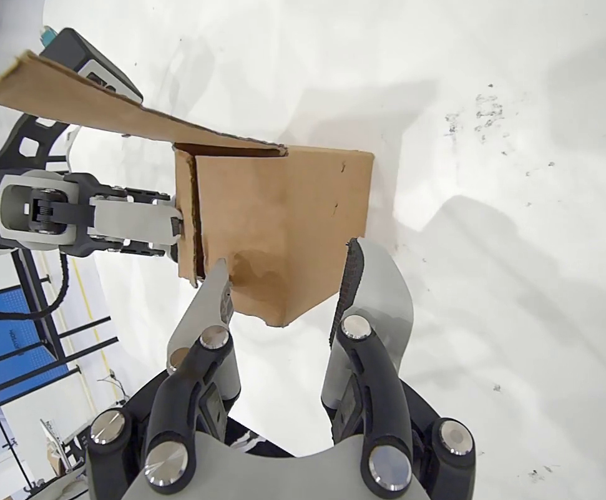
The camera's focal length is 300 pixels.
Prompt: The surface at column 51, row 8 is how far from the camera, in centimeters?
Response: The surface at column 51, row 8 sits about 40.2 cm away.

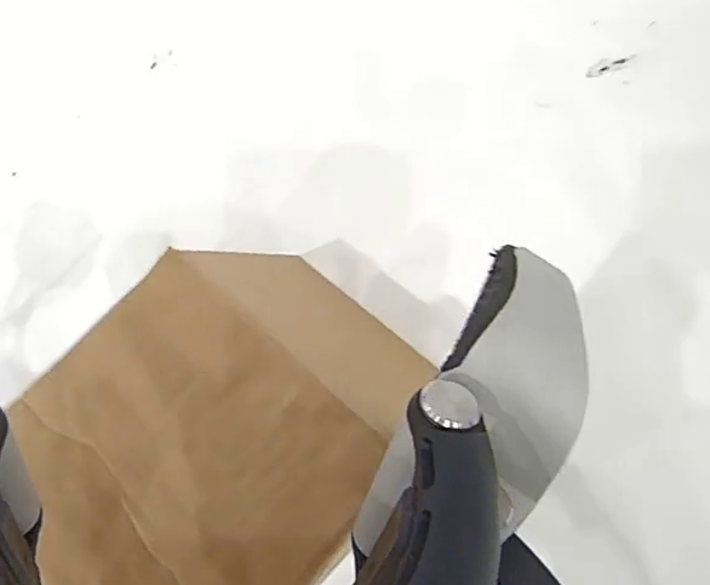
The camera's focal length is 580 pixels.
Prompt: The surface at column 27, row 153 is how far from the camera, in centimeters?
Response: The surface at column 27, row 153 sits about 28.9 cm away.

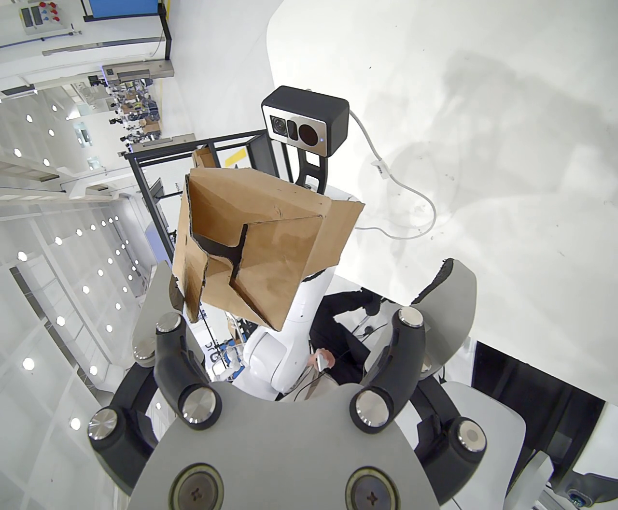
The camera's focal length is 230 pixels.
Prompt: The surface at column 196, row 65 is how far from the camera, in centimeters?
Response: The surface at column 196, row 65 sits about 282.7 cm away.

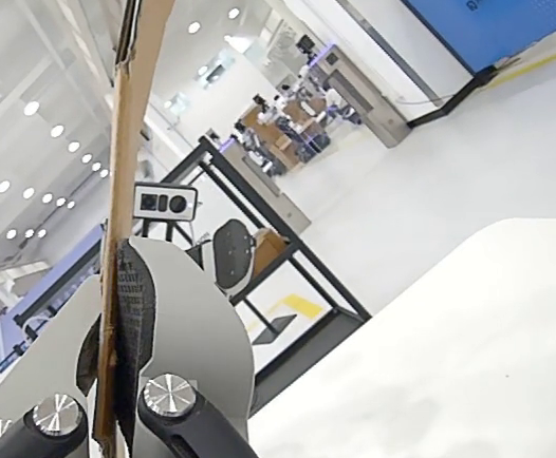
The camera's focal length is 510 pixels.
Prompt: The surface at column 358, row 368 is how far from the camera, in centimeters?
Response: The surface at column 358, row 368 sits about 66.5 cm away.

